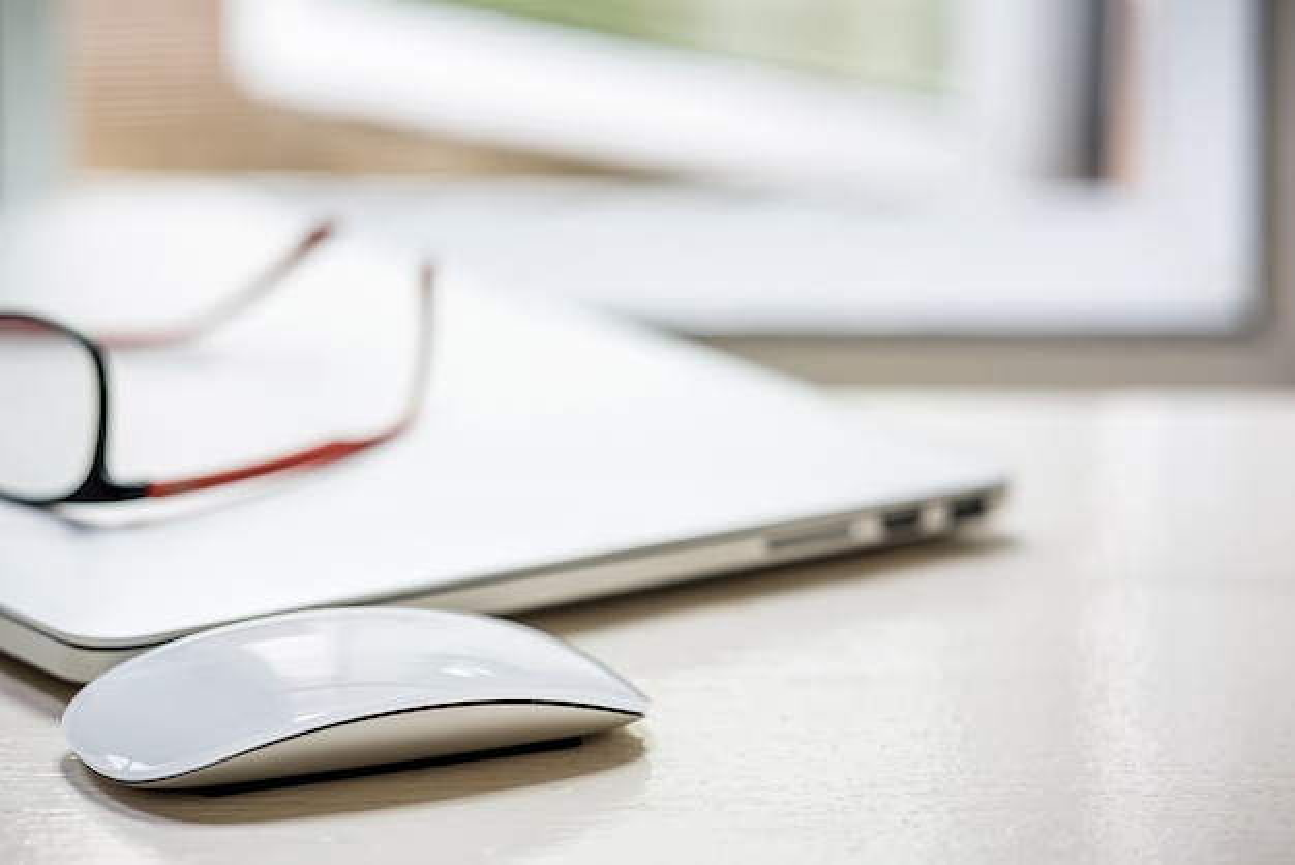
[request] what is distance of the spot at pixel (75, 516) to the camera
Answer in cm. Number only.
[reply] 59.4
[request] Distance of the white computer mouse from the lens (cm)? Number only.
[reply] 47.3
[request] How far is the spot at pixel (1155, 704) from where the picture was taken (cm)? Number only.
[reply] 53.6
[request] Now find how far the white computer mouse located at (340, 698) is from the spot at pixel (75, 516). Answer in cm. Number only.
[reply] 14.6
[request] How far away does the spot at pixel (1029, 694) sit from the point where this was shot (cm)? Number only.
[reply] 54.3
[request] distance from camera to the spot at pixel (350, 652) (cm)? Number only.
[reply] 49.0
